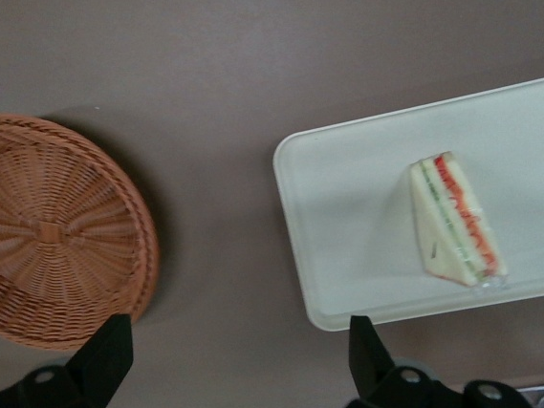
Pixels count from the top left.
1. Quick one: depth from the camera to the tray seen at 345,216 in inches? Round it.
18
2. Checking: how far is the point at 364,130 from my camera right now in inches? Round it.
17
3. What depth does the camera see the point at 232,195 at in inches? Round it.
18
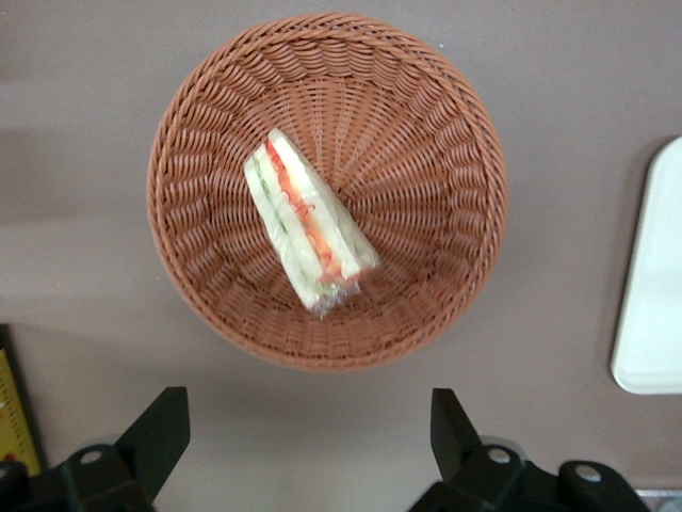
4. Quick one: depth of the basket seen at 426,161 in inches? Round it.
14
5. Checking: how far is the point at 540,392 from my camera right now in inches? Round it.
18
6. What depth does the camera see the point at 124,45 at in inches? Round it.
14
